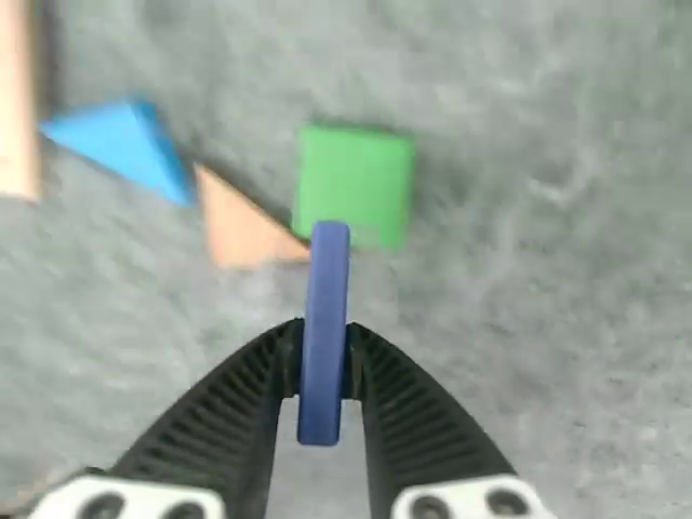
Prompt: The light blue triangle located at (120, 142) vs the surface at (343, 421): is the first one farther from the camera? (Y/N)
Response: N

